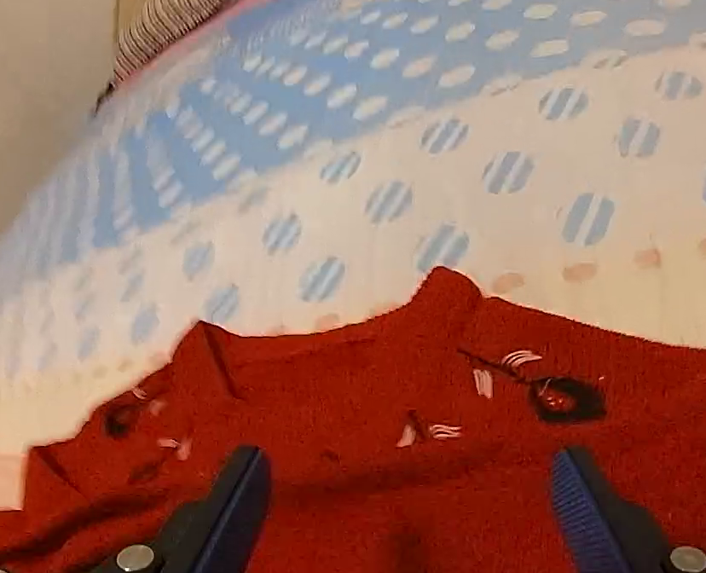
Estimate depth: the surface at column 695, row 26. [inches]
The surface at column 695, row 26 sits about 10.7 in away.
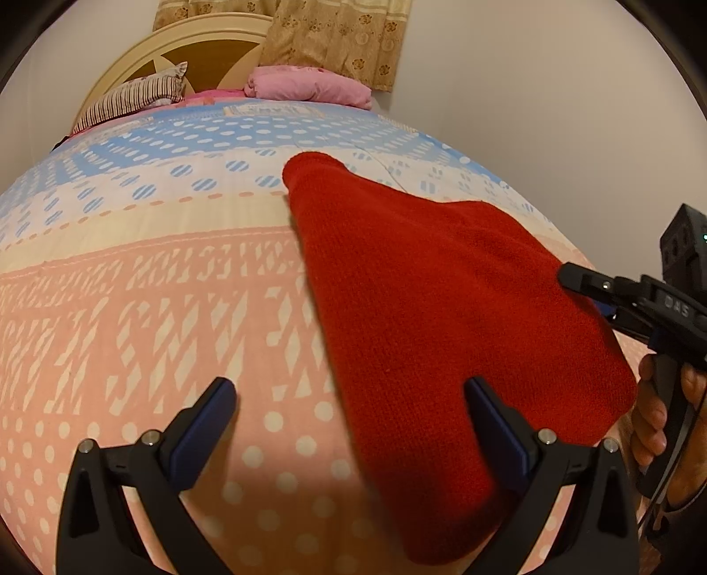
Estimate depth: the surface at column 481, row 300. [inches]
The surface at column 481, row 300 sits about 5.2 in away.
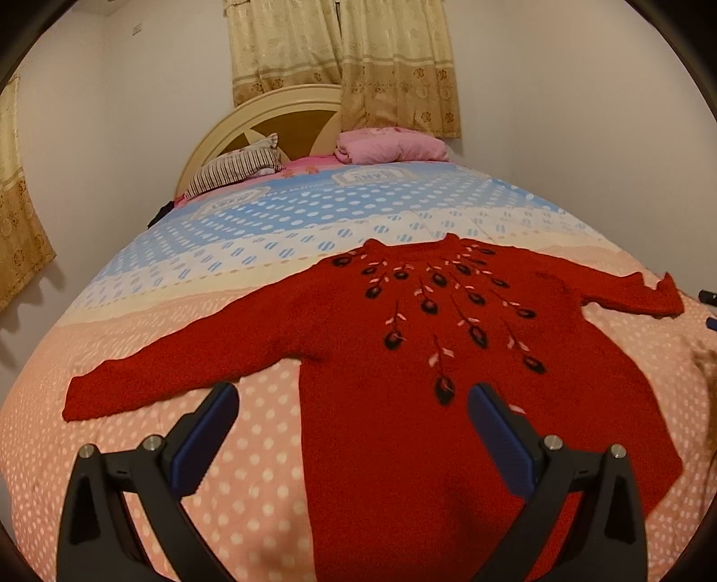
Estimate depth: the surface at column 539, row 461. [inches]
The surface at column 539, row 461 sits about 2.2 in away.
